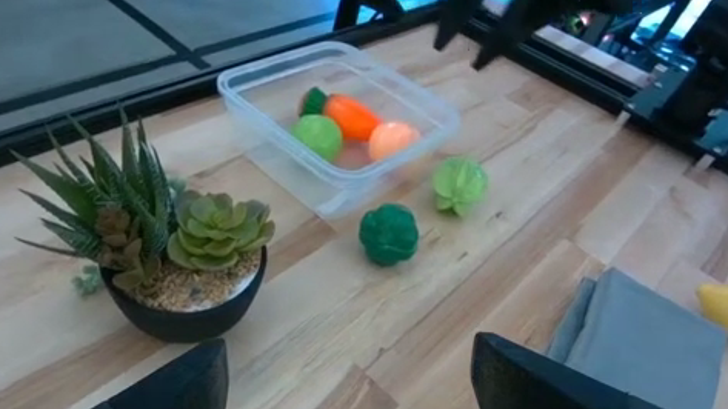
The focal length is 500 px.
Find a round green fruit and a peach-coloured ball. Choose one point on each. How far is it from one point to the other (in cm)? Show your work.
Round green fruit: at (316, 129), depth: about 45.5 cm
Peach-coloured ball: at (394, 134), depth: about 45.2 cm
Difference in the image plane: about 7.1 cm
Depth difference = 45.5 - 45.2 = 0.3 cm
Straight-line distance = sqrt(difference in the image plane^2 + depth difference^2) = sqrt(7.1^2 + 0.3^2) = 7.1 cm
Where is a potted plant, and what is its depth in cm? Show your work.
Position in the image: (171, 240)
Edge pixels: (57, 170), (252, 300)
Apparent size = sqrt((252 - 57)^2 + (300 - 170)^2) = 234 px
Physical size: about 13.5 cm
Distance = focal length * physical size / apparent size = 500 * 13.5 / 234 = 28.8 cm
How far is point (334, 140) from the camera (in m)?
0.46
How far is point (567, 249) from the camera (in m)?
0.46
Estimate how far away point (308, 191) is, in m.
0.42
